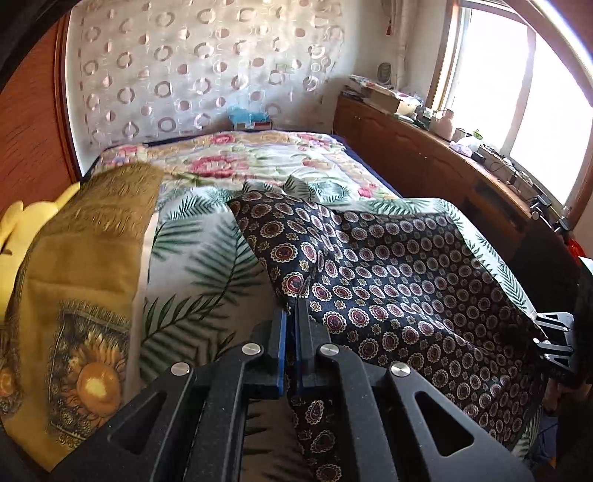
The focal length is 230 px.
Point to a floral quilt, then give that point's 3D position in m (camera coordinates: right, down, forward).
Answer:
(237, 156), at (-0.238, -0.420, 0.953)

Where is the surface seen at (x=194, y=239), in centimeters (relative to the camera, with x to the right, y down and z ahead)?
(-10.3, -1.1, 23.1)

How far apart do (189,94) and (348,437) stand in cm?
198.0

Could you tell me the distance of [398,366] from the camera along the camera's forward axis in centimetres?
6.3

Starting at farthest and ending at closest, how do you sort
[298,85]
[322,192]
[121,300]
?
[298,85] > [322,192] > [121,300]

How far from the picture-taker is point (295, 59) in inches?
55.60

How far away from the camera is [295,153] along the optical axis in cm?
106.5

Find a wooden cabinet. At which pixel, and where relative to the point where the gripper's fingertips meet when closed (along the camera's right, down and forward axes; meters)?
(426, 156), offset (0.884, -0.641, 1.076)

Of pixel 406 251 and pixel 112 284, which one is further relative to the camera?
pixel 406 251

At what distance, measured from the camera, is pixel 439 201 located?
0.40m

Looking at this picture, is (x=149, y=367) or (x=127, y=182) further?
(x=127, y=182)

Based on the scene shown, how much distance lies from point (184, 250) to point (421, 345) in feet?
0.75

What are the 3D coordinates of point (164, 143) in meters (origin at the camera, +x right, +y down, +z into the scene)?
(-0.679, -0.570, 1.001)

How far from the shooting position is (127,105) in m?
1.17

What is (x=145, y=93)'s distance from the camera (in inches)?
46.52

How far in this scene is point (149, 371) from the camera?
13.2 cm

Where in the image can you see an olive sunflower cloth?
(82, 260)

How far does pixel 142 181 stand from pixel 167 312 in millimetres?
133

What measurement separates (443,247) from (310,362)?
216mm

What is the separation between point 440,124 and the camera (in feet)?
4.07
